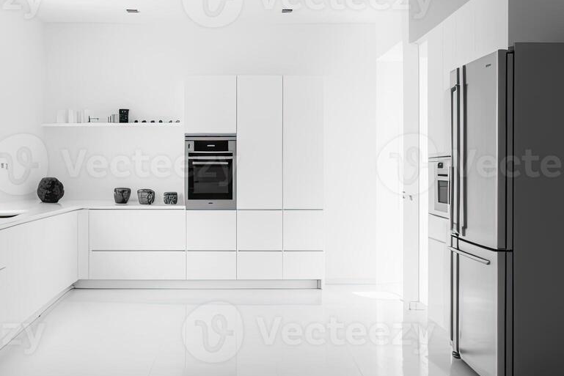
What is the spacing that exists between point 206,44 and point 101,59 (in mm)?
1163

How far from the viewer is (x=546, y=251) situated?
11.8 feet

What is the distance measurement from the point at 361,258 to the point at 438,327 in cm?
207

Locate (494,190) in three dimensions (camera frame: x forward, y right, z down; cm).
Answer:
(365, 113, 1)

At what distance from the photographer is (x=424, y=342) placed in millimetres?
4957

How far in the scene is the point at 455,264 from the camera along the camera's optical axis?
4.28 meters

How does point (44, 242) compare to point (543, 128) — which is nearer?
point (543, 128)

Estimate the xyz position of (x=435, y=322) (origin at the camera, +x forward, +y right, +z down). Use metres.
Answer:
(5.15, 1.15, 1.01)

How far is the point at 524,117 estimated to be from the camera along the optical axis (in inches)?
142

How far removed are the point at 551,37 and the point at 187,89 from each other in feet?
12.8

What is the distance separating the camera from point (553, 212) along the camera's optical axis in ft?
11.8

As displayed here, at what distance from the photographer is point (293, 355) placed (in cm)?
457

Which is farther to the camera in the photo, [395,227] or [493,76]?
[395,227]

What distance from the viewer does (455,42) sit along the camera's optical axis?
462 centimetres

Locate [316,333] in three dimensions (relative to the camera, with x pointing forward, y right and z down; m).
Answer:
(5.20, 0.26, 1.12)

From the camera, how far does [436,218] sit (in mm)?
4963

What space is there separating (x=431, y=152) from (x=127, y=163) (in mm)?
3563

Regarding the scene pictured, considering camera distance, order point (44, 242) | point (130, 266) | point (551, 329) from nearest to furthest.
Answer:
1. point (551, 329)
2. point (44, 242)
3. point (130, 266)

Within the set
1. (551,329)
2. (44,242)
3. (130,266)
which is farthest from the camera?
(130,266)

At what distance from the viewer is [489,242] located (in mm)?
3718

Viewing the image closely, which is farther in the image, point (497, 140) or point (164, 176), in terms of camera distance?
point (164, 176)

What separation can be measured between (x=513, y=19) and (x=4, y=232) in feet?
11.3

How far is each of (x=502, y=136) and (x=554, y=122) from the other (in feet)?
0.91
